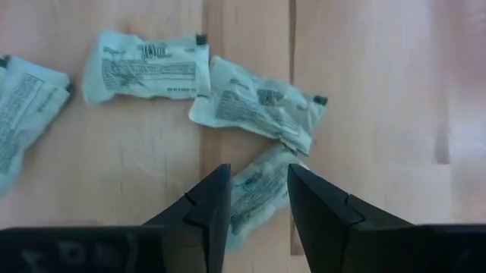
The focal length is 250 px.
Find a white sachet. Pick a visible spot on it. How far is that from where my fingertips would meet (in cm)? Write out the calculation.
Where the fingertips would meet: pixel (265, 177), depth ≈ 10.9 cm
White sachet: pixel (137, 67), depth ≈ 10.7 cm
Ahead = object depth - fingertip depth = 10.7 - 10.9 = -0.2 cm
Right of the fingertips ≈ -5.6 cm
Down from the fingertips ≈ -4.8 cm
Distance = sqrt(ahead^2 + right^2 + down^2) = sqrt((-0.2)^2 + (-5.6)^2 + (-4.8)^2) = 7.4 cm
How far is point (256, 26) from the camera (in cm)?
12.3
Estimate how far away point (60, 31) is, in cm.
11.3
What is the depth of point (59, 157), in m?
0.110
